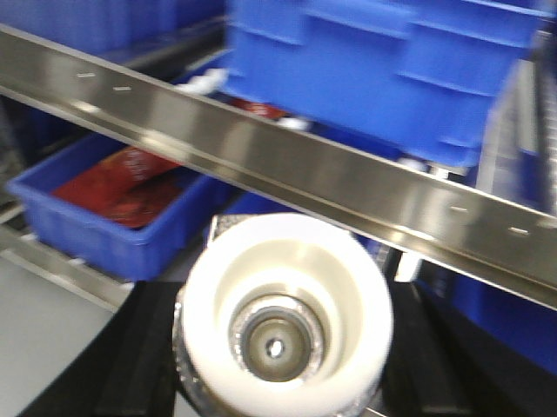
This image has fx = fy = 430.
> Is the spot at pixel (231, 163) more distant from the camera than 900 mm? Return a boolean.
false
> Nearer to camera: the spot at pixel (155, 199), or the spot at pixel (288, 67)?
the spot at pixel (288, 67)
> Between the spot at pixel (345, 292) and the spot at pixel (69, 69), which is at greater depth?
the spot at pixel (69, 69)
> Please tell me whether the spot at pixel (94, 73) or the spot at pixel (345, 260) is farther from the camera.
the spot at pixel (94, 73)
